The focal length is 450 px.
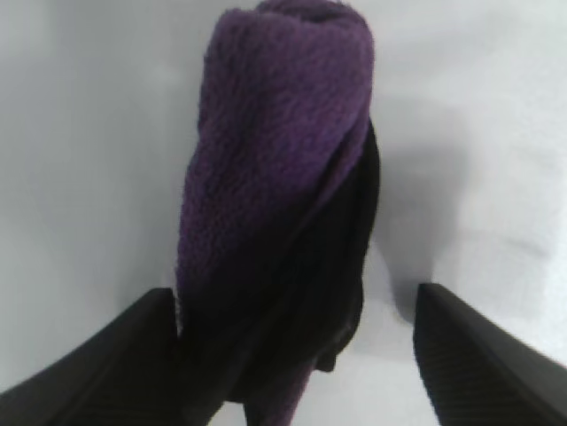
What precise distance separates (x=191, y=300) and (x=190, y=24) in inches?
2.99

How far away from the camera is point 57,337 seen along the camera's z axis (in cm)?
16.6

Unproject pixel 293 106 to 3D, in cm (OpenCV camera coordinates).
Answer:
(0.2, -2.1, 9.6)

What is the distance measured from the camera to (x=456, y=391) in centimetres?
9.6

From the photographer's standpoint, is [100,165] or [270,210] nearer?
[270,210]

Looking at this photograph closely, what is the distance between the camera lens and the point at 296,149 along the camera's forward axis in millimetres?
100

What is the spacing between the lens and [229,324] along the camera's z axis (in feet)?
0.364

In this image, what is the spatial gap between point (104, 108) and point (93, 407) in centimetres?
9.3

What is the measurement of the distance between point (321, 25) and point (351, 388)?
111 mm

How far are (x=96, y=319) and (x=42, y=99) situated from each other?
76 millimetres

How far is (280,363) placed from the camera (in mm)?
113

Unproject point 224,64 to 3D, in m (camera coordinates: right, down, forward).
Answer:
(-0.013, -0.030, 0.098)

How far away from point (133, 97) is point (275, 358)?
0.282 ft

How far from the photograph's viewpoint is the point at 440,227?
12.9 cm

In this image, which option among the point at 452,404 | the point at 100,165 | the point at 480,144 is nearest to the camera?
the point at 452,404

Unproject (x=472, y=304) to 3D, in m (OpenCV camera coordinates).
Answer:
(0.054, 0.030, 0.133)

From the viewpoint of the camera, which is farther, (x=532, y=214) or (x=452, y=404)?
(x=532, y=214)

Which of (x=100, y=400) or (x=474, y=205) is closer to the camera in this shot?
(x=100, y=400)

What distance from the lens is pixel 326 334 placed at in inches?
4.32

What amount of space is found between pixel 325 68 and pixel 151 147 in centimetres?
6.7

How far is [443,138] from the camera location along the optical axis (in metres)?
0.123

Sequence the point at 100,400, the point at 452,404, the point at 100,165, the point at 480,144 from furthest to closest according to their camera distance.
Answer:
the point at 100,165, the point at 480,144, the point at 452,404, the point at 100,400

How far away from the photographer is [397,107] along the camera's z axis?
0.404 ft
